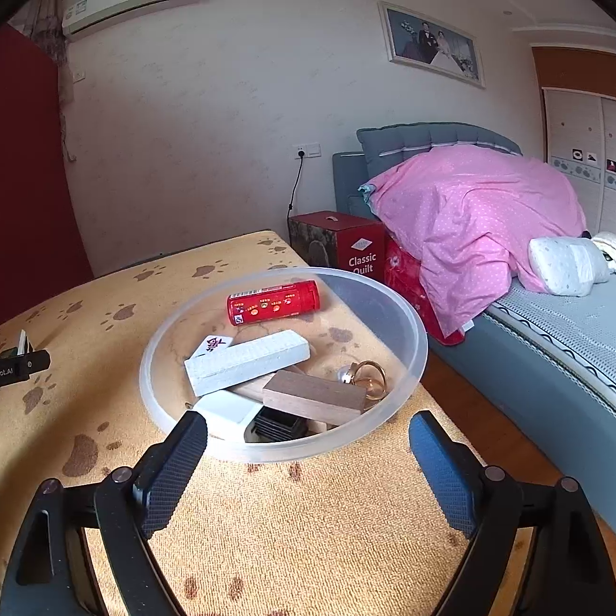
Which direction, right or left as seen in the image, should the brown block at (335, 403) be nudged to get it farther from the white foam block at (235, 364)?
right
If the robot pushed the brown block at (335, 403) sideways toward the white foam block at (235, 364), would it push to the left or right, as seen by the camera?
left
